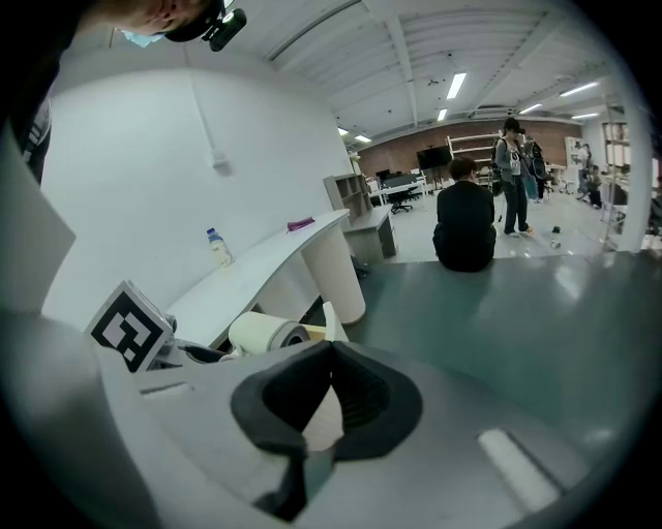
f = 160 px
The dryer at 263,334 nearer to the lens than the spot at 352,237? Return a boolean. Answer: true
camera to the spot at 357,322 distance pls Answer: 1.1 meters
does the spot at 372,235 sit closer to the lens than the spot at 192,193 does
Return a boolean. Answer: false
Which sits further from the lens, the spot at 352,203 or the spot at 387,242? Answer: the spot at 387,242
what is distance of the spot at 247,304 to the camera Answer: 0.3 meters
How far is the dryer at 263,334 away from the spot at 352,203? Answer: 1.9 meters
